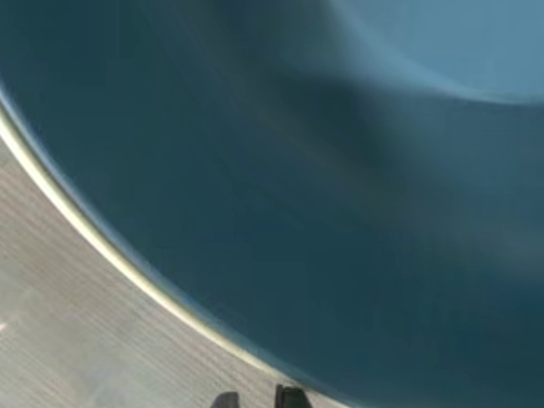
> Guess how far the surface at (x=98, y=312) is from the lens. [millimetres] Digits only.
161
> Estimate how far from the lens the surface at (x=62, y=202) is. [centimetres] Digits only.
8.6
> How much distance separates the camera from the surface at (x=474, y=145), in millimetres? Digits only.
123
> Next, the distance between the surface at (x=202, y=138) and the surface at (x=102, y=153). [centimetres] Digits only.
2.2
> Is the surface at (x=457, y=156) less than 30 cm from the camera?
Yes
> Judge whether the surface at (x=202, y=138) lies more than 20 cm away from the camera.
No
